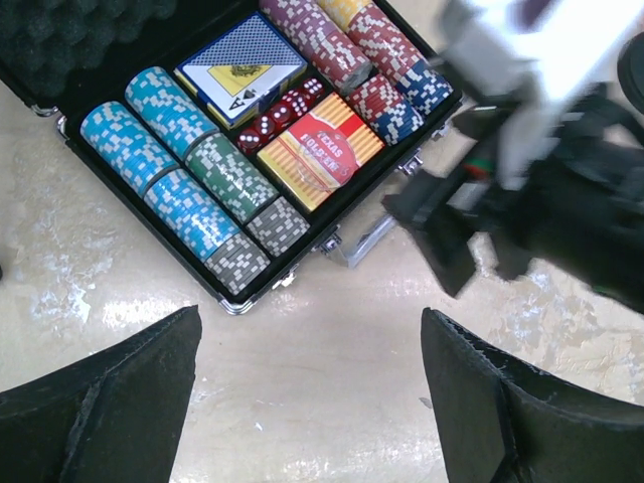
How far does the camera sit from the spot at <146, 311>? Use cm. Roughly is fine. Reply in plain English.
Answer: The distance between the camera and the spot at <146, 311> comes out to 35cm.
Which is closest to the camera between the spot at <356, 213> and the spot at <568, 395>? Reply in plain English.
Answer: For the spot at <356, 213> versus the spot at <568, 395>, closer to the camera is the spot at <568, 395>.
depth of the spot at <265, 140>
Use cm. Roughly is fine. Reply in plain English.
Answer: The distance between the camera and the spot at <265, 140> comes out to 37cm.
